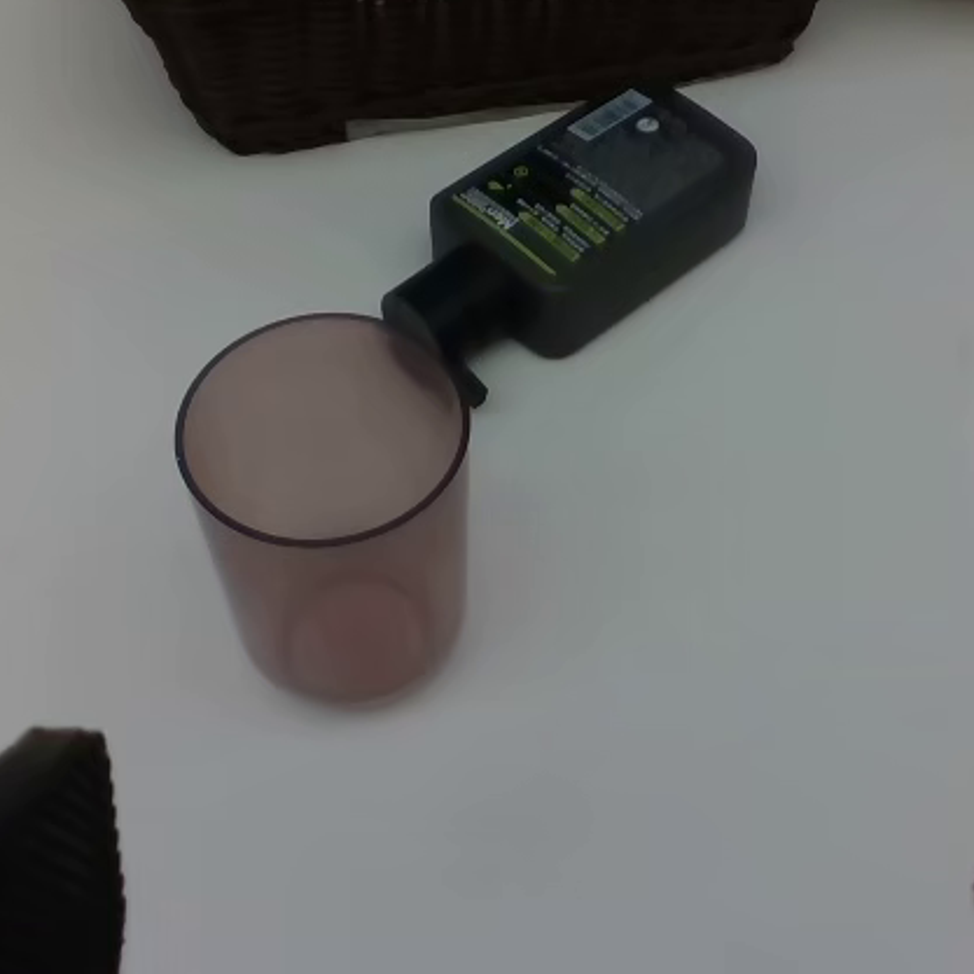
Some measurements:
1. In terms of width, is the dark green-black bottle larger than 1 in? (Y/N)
Y.
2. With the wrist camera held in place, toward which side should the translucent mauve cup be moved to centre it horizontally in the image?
Right.
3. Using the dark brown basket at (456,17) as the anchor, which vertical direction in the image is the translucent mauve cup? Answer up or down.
Down.
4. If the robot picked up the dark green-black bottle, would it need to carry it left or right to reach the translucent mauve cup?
Left.
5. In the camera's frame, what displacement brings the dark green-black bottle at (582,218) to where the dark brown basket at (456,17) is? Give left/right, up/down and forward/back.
1.7 in to the left, then 3.0 in up, then 1.5 in forward.
